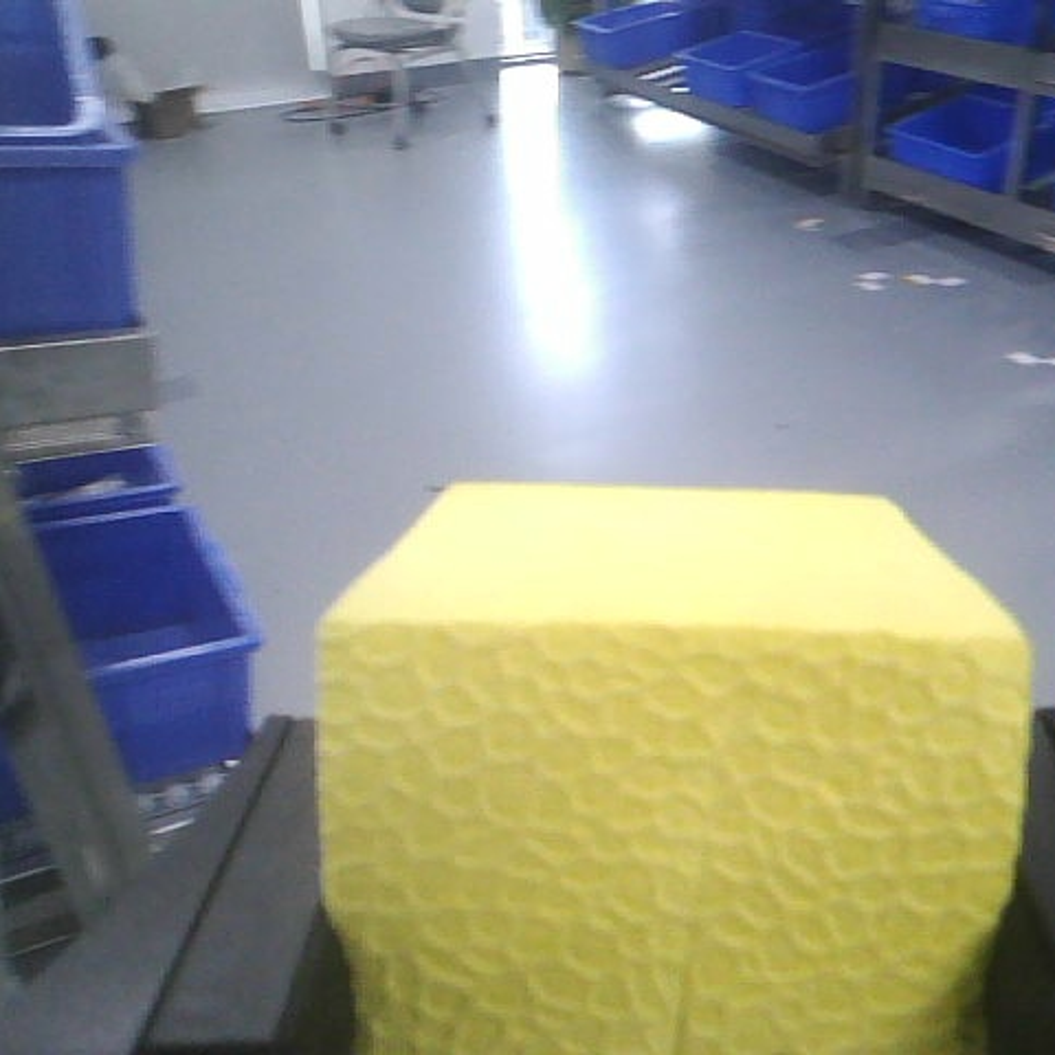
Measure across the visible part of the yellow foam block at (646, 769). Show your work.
Real span ~ 5.2 cm
Endpoints: (319, 769), (1025, 769)
Span in the image = 1025 - 319 = 706 px
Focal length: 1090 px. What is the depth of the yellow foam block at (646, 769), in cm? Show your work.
Depth = focal length * real span / span in the image = 1090 * 5.2 / 706 = 8.0 cm
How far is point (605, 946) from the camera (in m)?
0.084
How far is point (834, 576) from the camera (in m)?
0.089
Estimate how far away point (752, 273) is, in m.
3.076
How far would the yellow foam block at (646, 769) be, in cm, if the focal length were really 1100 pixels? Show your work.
Depth = focal length * real span / span in the image = 1100 * 5.2 / 706 = 8.1 cm
